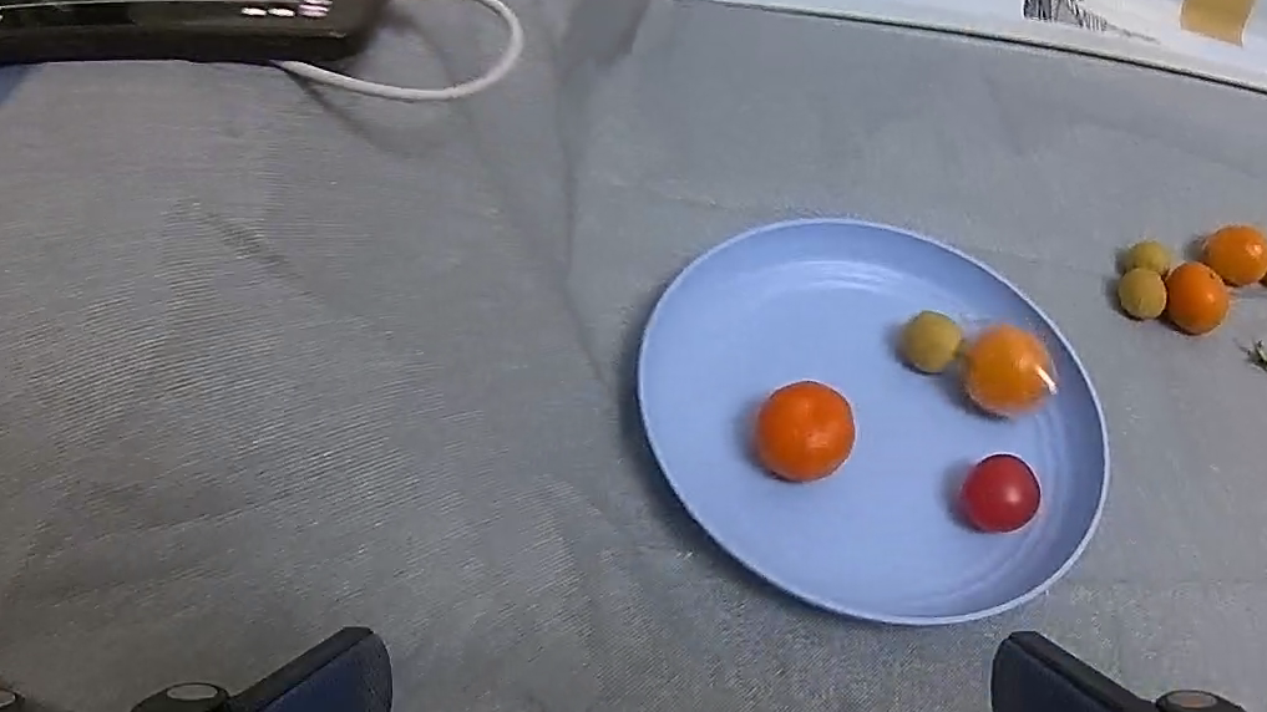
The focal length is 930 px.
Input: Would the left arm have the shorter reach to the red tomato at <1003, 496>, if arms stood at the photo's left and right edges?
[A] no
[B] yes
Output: A
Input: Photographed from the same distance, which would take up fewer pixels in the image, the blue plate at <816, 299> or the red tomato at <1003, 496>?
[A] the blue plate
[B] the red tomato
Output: B
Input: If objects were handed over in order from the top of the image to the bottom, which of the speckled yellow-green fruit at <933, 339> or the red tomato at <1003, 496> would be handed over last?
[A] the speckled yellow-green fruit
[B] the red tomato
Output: B
